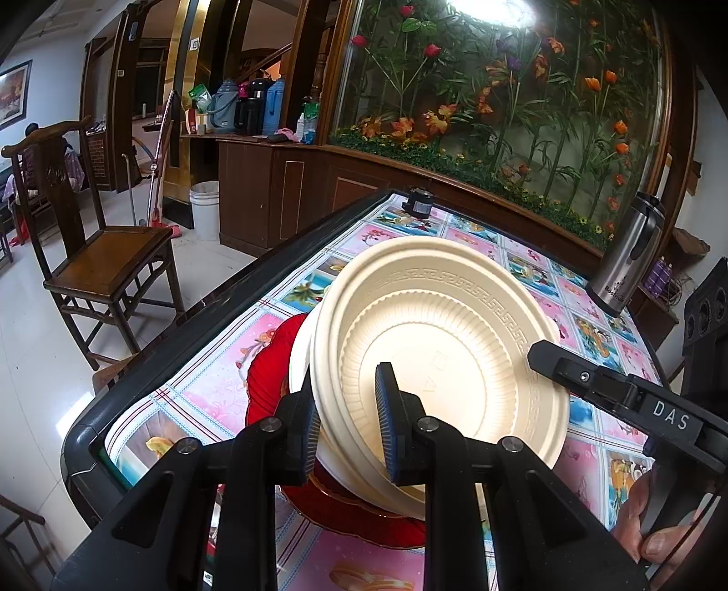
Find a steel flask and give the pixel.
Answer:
(629, 258)

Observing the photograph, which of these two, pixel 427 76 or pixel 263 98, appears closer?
pixel 427 76

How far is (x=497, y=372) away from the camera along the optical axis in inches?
6.38

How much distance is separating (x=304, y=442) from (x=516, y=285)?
0.151 metres

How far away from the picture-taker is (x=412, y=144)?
1.227 m

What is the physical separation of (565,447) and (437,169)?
1.313 m

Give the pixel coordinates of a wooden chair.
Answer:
[99, 254]

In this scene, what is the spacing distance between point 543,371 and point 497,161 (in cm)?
138.2

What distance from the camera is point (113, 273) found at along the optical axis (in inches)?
25.37

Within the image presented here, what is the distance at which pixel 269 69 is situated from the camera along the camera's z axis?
1.383 meters

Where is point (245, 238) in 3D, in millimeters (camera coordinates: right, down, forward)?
(-655, -373, 1661)

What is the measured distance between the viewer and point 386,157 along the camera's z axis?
127.8 cm

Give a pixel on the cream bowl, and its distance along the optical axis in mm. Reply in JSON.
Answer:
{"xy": [446, 359], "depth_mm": 167}

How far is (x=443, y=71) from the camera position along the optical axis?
0.965 m

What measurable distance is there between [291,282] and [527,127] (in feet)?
4.548

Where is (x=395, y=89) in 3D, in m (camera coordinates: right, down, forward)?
(0.230, -1.048, 1.114)

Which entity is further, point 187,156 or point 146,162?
point 146,162

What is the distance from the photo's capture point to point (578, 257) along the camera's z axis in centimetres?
107.9

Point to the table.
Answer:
[81, 437]

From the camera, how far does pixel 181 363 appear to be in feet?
0.686

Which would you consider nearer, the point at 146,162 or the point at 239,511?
the point at 239,511

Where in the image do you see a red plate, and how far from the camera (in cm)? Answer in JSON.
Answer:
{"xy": [269, 363], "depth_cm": 18.6}
